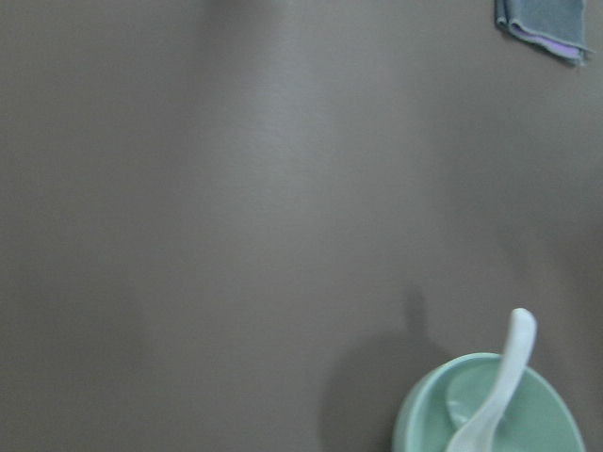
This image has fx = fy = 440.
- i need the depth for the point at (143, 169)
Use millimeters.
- Somewhere near 325 millimeters.
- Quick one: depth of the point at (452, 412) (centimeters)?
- The point at (452, 412) sits about 32.7 centimeters away.
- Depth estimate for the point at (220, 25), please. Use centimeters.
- 38.8 centimeters, roughly.
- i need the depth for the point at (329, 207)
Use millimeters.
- It's about 360 millimeters away.
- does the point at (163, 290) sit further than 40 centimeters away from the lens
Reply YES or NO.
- NO
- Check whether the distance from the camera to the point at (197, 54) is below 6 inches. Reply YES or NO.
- NO
